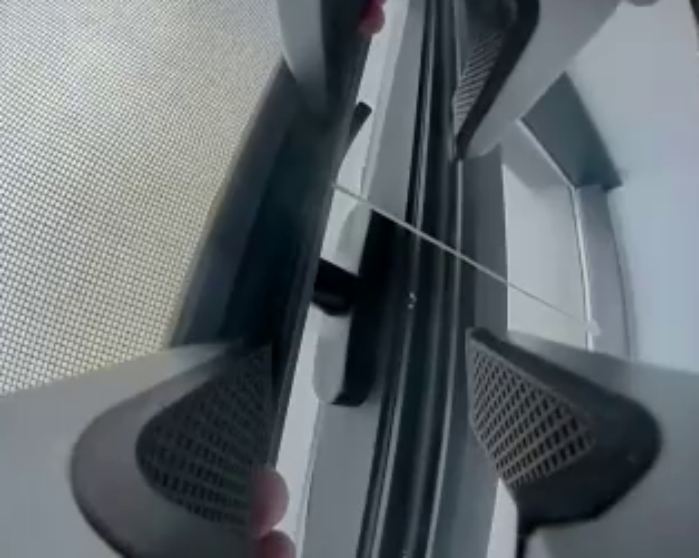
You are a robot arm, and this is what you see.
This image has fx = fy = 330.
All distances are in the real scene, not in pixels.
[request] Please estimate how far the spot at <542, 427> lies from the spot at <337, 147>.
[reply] around 12.1 cm
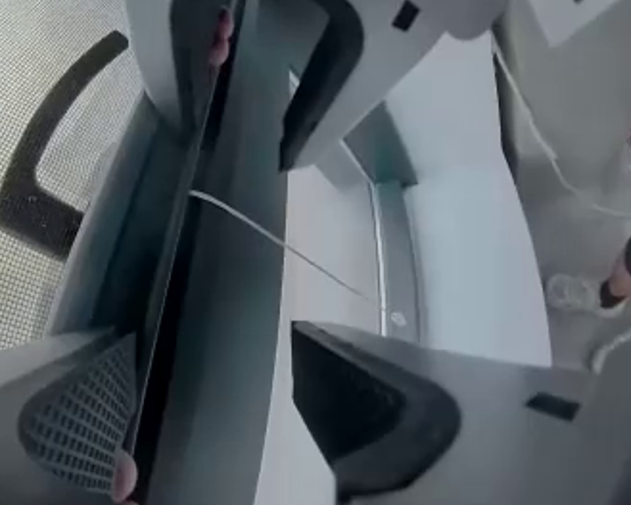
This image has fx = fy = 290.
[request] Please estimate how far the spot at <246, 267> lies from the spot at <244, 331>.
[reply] around 3.9 cm
